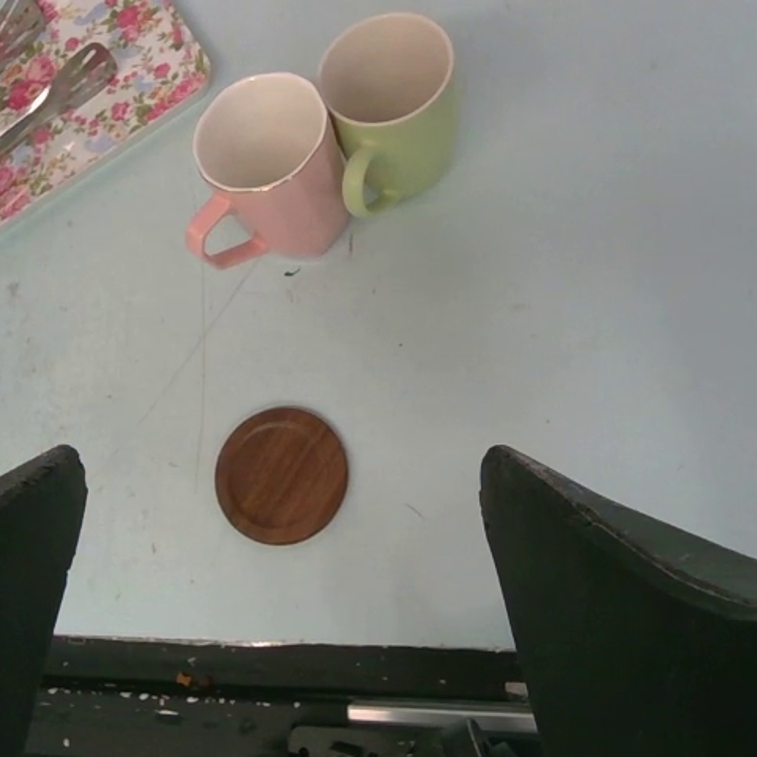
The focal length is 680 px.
> The pink mug is the goal: which vertical direction on screen gets the round dark wooden coaster at pixel (283, 469) there?
up
> Keeping the gripper still, would the pink mug need to go left to be in line with it? True or false?
false
> Suppose the gripper extends 6.8 centimetres forward. Do the fingertips end up short of the point level with the round dark wooden coaster at pixel (283, 469)? True or false?
true
